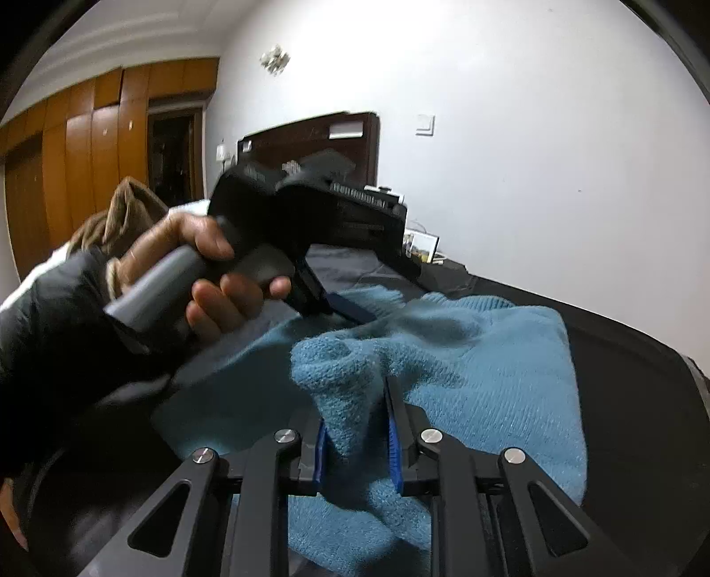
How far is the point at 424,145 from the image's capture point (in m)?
1.018

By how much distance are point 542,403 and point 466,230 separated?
1.004 m

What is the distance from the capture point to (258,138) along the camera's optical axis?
6.105ft

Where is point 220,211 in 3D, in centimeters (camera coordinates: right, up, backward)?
(-8.5, 5.0, -15.4)

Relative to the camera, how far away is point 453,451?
61 millimetres

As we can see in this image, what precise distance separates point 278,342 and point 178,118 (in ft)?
13.647

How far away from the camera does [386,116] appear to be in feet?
3.575

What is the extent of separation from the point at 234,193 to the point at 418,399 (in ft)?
0.505

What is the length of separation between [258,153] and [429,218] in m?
1.567

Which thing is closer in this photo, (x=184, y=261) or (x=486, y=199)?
(x=184, y=261)

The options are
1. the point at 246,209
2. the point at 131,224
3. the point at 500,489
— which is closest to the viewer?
the point at 500,489

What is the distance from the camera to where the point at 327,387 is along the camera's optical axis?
0.277 ft

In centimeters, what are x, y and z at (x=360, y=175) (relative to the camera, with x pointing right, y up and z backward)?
(2.5, 55.9, -127.7)

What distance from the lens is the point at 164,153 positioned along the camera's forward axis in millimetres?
2828

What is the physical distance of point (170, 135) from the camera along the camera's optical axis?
8.919 feet

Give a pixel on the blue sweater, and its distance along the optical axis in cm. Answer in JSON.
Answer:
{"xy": [488, 382], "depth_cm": 12.4}

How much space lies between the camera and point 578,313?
36.5 centimetres

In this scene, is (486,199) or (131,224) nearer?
(131,224)
